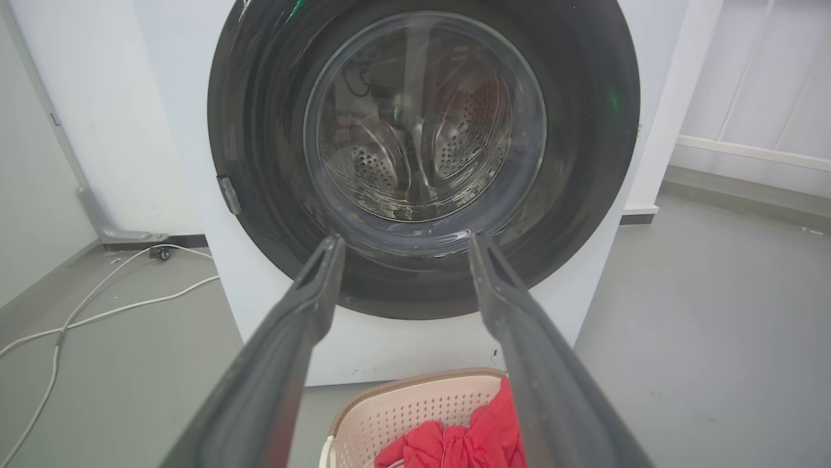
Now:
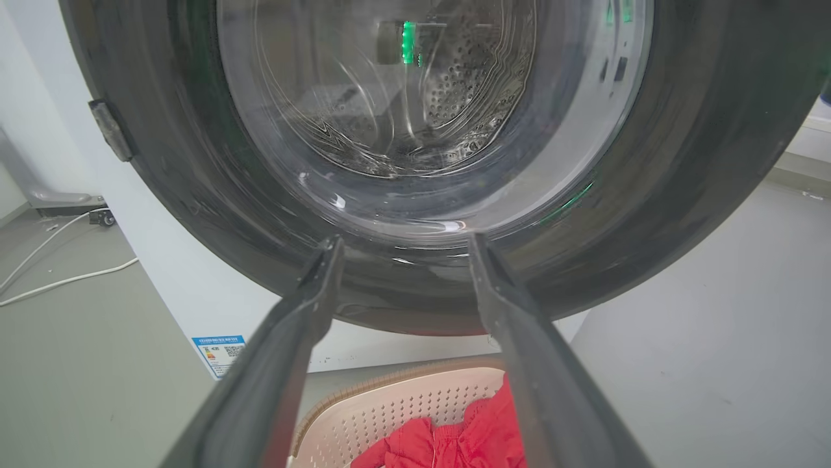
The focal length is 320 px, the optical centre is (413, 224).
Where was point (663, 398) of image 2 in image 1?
[652, 415]
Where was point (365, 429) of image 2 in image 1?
[387, 428]
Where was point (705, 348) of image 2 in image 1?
[694, 372]
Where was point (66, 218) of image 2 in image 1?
[128, 253]
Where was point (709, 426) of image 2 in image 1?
[694, 440]
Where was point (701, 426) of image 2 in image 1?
[687, 440]
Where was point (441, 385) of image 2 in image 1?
[449, 391]
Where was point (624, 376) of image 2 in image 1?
[617, 395]
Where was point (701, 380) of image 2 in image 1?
[689, 400]
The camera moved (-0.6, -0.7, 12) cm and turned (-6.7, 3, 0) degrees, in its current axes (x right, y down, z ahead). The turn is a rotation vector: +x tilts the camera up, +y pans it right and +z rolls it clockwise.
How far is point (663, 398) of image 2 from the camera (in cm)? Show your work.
Same point in image 1: (652, 415)
Lens distortion: too large to triangulate
Estimated depth ≈ 52.7 cm
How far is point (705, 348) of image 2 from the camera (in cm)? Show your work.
Same point in image 1: (694, 372)
Lens distortion: too large to triangulate
Estimated depth ≈ 60.5 cm
